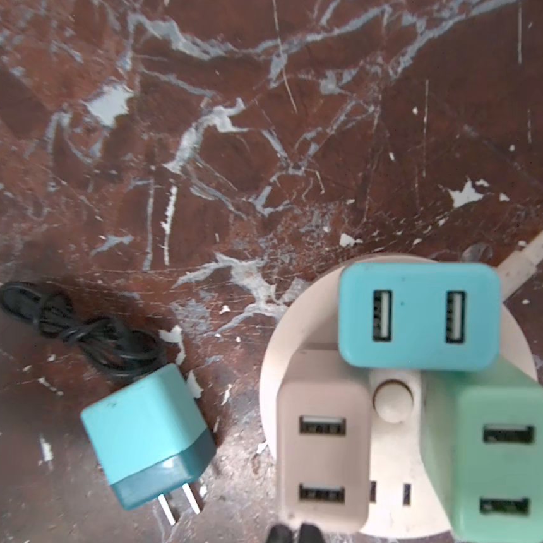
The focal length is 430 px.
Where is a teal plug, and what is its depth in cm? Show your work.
Pixel: (147, 430)
Edges: (124, 387), (175, 489)
Size in the image = sqrt((175 - 124)^2 + (489 - 387)^2) = 114 px
Actual size: about 4.4 cm
Depth = focal length * actual size / size in the image = 430 * 4.4 / 114 = 16.6 cm
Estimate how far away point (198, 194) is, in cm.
18.8
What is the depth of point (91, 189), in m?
0.20
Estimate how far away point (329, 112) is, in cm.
17.7
